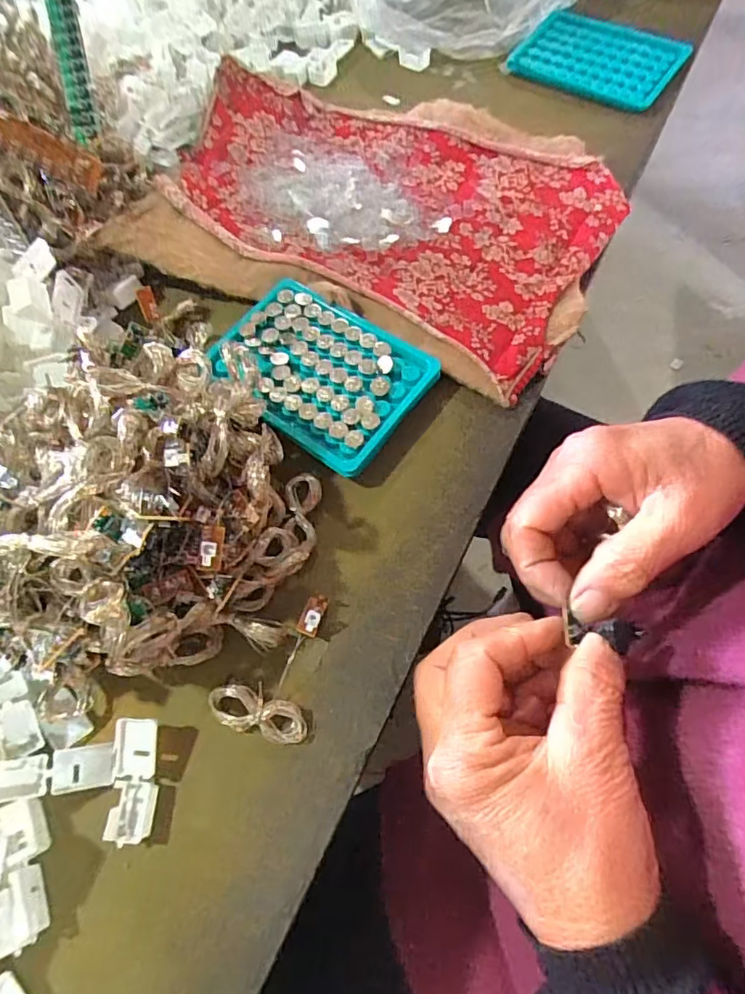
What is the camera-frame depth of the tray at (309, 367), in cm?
33.9
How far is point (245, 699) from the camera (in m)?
0.273
